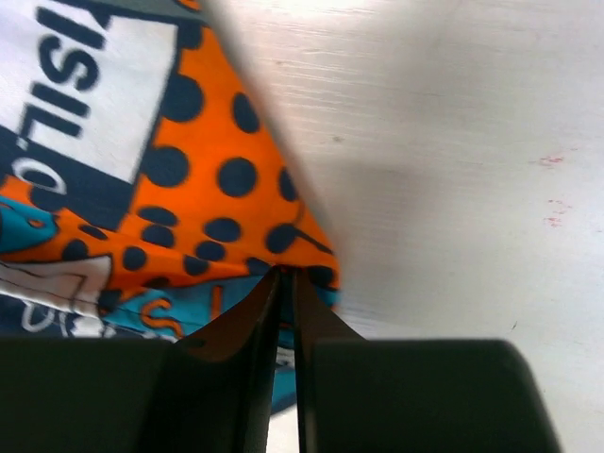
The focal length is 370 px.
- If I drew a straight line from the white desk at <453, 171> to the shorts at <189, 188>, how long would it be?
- 8.7 centimeters
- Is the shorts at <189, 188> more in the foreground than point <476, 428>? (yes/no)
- no
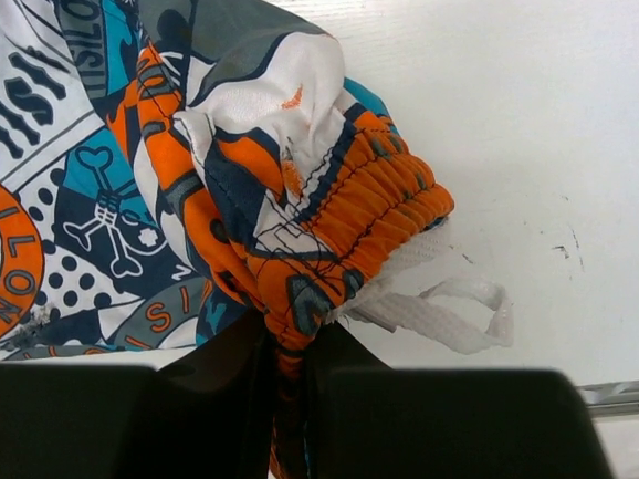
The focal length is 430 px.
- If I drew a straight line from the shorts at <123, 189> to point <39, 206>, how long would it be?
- 6.5 centimeters
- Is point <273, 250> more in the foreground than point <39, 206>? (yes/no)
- yes
